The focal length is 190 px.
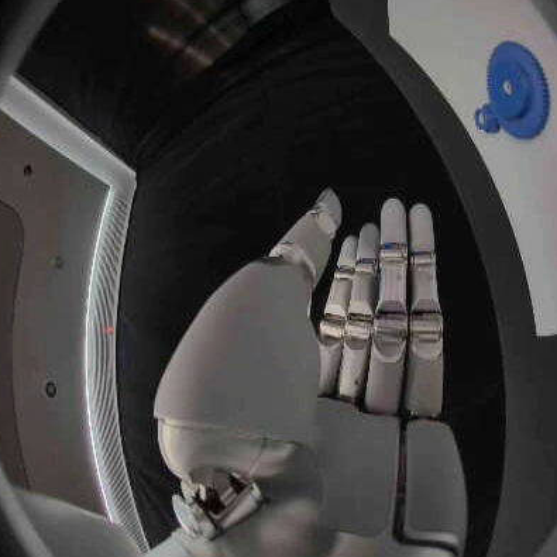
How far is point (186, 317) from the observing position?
2.736 feet

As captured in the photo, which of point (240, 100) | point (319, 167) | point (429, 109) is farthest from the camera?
point (240, 100)

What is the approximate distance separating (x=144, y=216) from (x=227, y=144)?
76.6 centimetres

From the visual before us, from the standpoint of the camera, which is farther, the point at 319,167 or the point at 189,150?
the point at 189,150

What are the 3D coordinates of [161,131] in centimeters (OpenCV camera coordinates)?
(-89.1, -87.4, 113.4)

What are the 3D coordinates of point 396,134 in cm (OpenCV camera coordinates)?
(41.2, -41.8, 52.3)

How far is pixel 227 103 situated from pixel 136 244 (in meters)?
0.977

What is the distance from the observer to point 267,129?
79.6 cm

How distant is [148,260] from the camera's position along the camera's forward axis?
1053 mm

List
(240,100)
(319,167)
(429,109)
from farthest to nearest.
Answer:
(240,100), (319,167), (429,109)

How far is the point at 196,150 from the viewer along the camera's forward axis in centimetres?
100.6

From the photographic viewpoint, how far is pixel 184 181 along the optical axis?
3.303 ft

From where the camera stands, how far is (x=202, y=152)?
3.204 feet

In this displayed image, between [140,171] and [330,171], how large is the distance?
162.5 cm

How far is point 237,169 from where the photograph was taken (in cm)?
83.1

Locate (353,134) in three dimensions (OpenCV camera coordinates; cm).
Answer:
(27.7, -44.6, 61.6)

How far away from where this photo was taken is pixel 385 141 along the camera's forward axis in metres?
0.548

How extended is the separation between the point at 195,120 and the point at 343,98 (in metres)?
0.979

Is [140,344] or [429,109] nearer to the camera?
[429,109]

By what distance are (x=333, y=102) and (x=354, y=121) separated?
5.60 inches

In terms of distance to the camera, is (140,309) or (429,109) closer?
(429,109)

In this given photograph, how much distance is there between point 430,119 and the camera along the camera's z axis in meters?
0.161

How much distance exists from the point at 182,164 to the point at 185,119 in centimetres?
34.6
